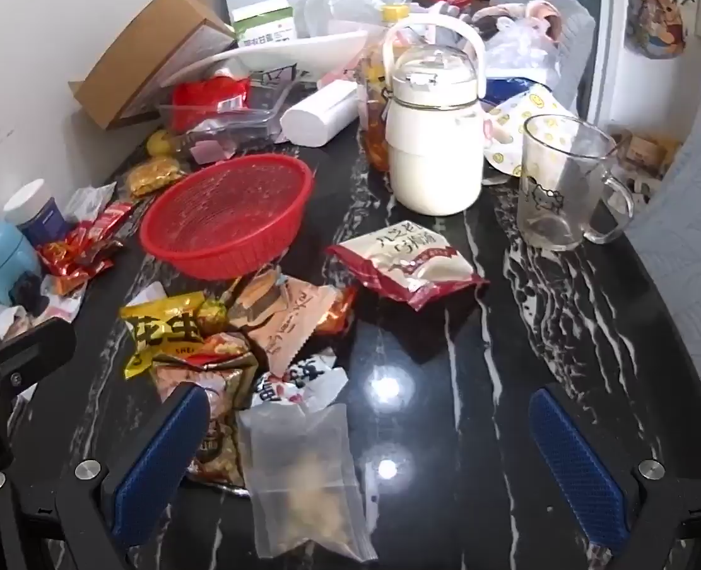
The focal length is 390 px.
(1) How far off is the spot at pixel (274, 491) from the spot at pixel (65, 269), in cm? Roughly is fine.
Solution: 39 centimeters
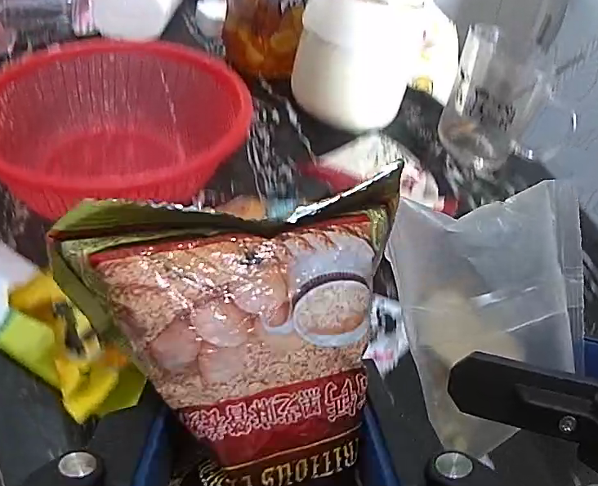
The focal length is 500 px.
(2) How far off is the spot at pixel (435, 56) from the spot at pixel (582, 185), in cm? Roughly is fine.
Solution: 32 centimeters
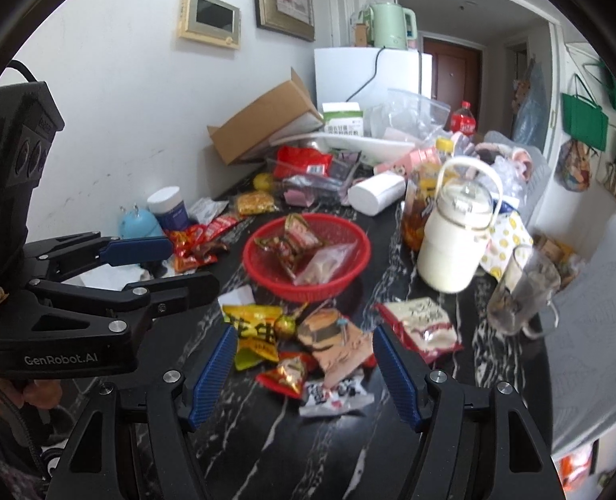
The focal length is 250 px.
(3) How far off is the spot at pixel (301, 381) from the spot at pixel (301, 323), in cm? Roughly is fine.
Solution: 10 centimeters
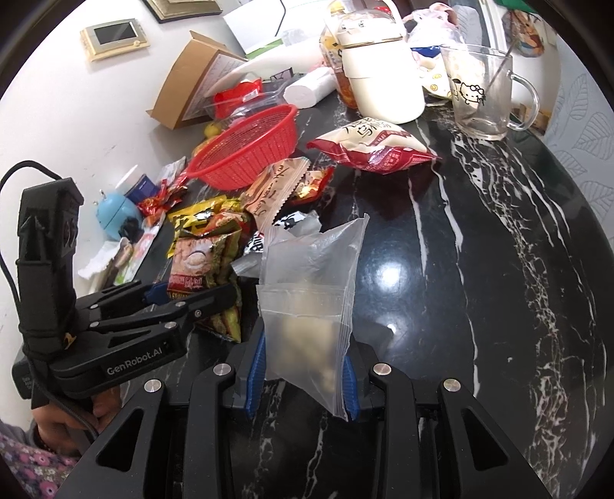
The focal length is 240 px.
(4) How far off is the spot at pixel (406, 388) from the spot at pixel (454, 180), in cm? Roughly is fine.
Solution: 19 centimeters
